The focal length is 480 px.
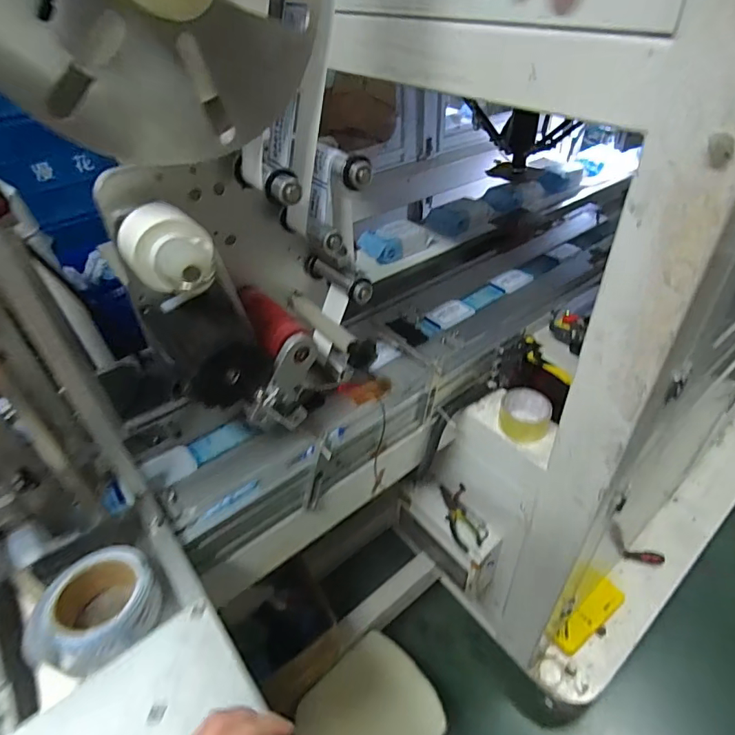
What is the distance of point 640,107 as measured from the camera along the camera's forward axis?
17.05 inches

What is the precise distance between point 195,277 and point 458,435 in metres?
0.603

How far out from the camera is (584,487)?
0.724 meters

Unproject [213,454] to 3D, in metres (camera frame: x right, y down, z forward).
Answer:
(-0.224, 0.127, 0.717)

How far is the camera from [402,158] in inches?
62.62

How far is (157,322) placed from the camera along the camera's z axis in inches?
23.89

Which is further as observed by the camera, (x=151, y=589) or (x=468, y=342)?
(x=468, y=342)

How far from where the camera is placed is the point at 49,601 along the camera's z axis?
1.676 feet

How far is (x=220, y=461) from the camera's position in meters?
0.712

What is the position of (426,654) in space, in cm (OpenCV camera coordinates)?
(16.5, 79.1, 133.3)

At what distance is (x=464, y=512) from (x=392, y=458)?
0.945ft

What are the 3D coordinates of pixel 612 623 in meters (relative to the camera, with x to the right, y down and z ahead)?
(0.628, 0.651, 1.199)

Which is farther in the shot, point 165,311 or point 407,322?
point 407,322

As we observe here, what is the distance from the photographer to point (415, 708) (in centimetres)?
106.2

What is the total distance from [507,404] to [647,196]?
44.1cm

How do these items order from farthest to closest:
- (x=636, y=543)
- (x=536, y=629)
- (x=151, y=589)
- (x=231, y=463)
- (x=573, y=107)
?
(x=636, y=543), (x=536, y=629), (x=231, y=463), (x=151, y=589), (x=573, y=107)

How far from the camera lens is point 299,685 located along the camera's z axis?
1.000m

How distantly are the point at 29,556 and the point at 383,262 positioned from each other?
0.883 m

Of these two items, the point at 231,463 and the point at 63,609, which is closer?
the point at 63,609

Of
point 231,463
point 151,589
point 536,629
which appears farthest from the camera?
point 536,629

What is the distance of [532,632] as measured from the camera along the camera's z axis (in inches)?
41.52

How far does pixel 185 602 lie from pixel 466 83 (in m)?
0.686
